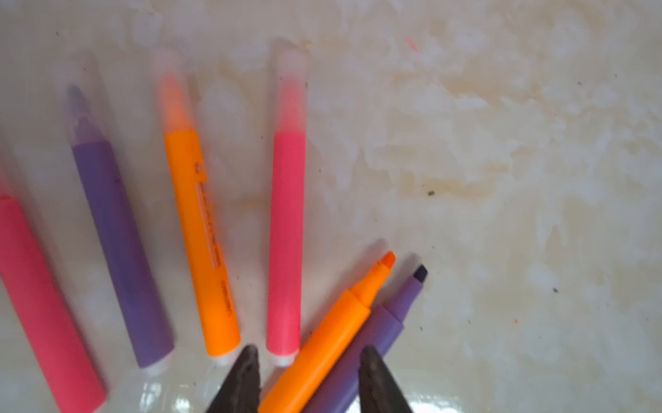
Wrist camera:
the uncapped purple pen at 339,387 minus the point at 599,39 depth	-3.1 cm
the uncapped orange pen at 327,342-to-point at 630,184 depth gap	4.0 cm
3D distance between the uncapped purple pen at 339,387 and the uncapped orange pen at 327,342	2.0 cm
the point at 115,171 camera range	13.7 cm
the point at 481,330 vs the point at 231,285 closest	the point at 231,285
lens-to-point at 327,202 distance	16.2 cm
